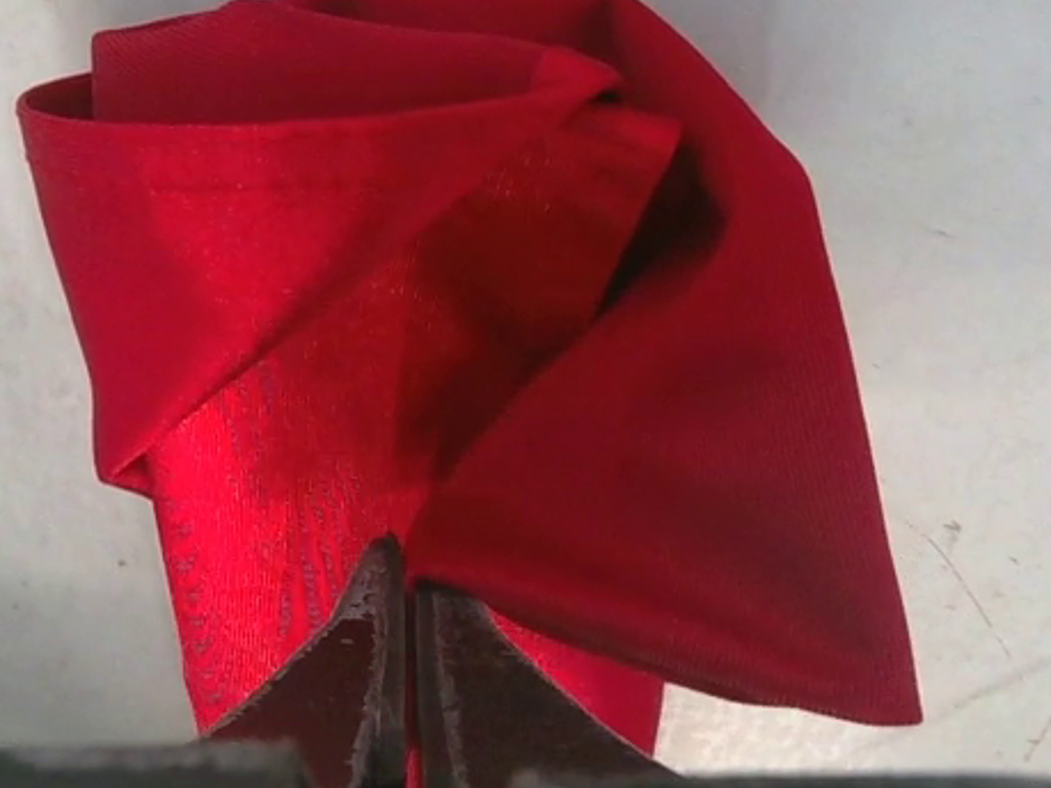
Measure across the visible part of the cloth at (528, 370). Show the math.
True size ≈ 10.6 cm
Endpoints: (100, 464), (836, 303)
Size in the image = √((836 - 100)² + (464 - 303)²) = 753 px
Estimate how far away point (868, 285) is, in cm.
14.4
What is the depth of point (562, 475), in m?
0.134
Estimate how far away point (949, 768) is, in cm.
20.0
